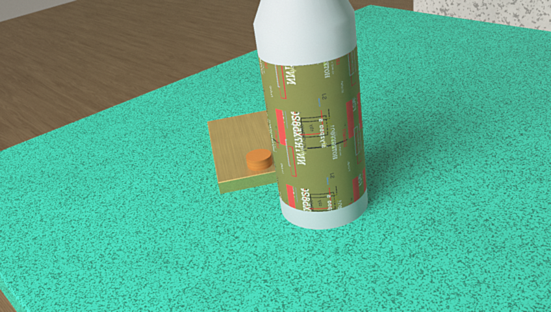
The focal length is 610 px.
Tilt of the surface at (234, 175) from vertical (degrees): 90
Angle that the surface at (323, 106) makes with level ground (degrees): 90
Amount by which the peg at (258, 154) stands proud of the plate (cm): 0.9
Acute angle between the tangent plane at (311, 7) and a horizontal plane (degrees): 64
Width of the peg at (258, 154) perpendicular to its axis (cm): 2.1
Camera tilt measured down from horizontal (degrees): 28
